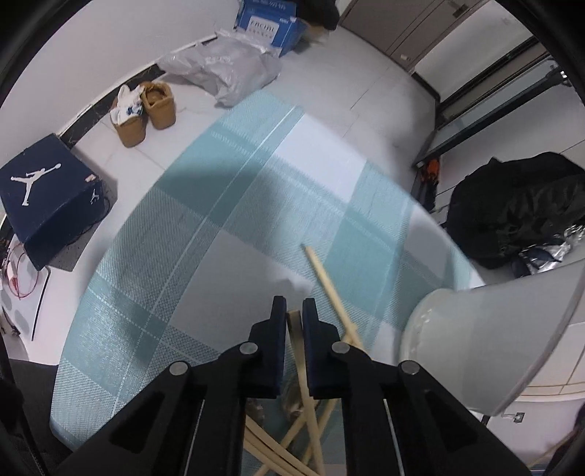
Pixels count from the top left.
Is a teal plaid tablecloth visible? (Y/N)
Y.

Guess how far the spot at pixel (266, 115) is from the lens.
173 millimeters.

how far away is the spot at pixel (395, 254) from the spot at pixel (221, 274)
149 millimeters.

Work out how far the grey plastic bag is from the camera's viewpoint. If something is missing from the image, reply "none".
525 millimeters.

How far does the camera sit from the pale wooden chopstick at (295, 329)? If something is missing from the image, reply "none".
113 millimeters.

